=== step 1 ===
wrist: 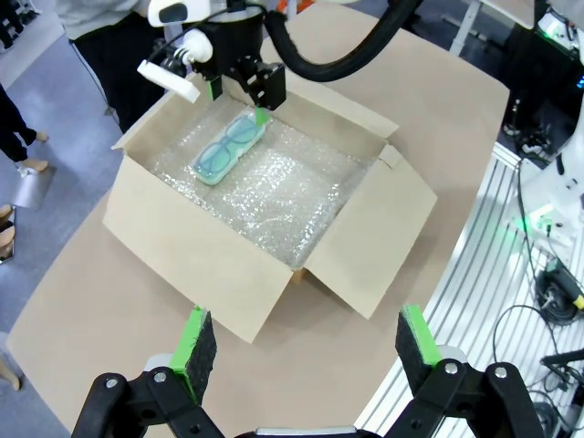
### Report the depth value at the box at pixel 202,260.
45.7 centimeters

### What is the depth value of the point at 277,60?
70.5 centimeters

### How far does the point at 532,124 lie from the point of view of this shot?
163.2 centimeters

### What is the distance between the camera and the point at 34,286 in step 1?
141.9 centimeters

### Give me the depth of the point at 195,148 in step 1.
59.8 centimeters

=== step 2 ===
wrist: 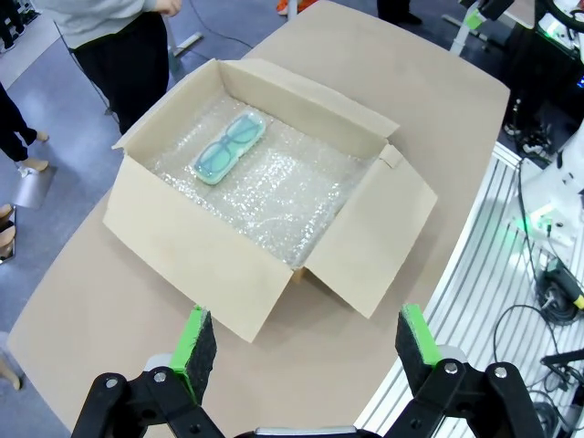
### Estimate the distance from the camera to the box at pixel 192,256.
46.1 centimeters

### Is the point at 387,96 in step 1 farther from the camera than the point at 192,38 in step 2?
no

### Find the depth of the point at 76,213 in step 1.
158.6 centimeters

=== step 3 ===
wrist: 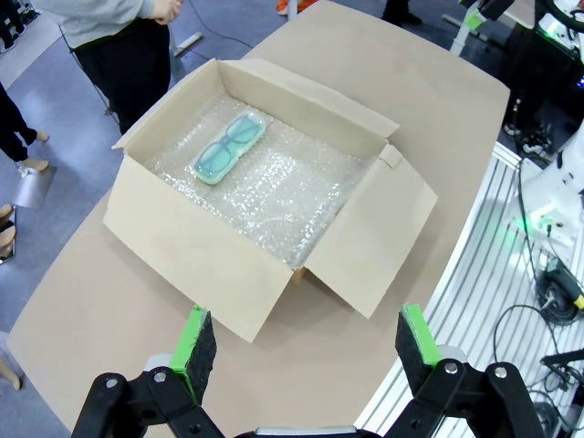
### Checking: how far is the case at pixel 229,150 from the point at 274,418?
44.7 centimeters

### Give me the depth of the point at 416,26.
215.7 centimeters

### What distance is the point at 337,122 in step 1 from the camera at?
54.1 centimeters

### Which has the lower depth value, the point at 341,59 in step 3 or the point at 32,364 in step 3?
the point at 32,364 in step 3

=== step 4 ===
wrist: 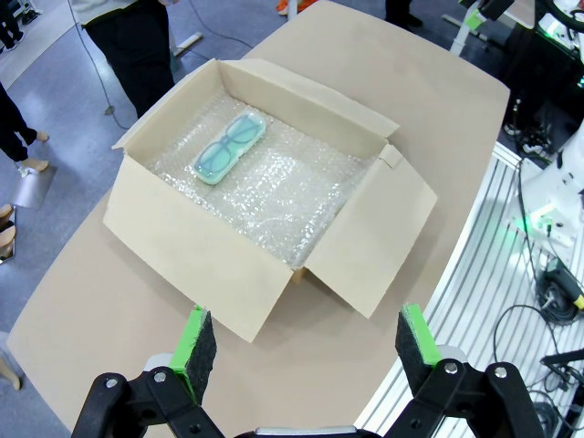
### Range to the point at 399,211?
48.3 centimeters

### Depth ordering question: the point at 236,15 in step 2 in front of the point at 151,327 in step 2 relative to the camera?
no

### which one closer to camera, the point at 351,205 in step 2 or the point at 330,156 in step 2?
the point at 351,205 in step 2

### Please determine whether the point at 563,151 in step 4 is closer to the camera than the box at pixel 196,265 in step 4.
no

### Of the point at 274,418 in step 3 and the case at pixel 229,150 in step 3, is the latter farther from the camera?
yes

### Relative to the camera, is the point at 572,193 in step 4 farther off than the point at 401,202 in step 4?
yes

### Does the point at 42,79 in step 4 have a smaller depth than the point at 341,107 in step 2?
no

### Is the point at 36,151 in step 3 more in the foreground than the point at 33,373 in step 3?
no

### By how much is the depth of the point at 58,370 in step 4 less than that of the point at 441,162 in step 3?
15.6 centimeters

